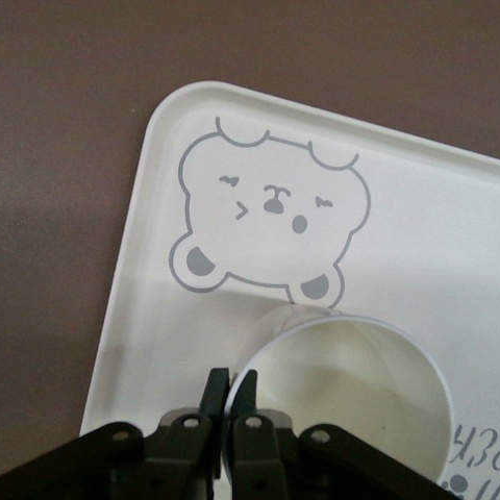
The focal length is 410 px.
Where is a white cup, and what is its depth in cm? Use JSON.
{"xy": [345, 370], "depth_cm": 20.8}
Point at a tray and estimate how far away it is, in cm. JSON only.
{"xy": [271, 202], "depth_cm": 21.2}
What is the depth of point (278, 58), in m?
0.214
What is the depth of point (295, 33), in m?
0.215
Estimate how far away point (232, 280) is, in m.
0.210
